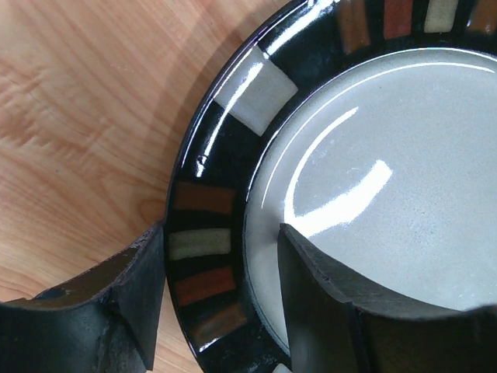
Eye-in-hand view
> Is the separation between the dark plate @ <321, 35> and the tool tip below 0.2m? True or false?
true
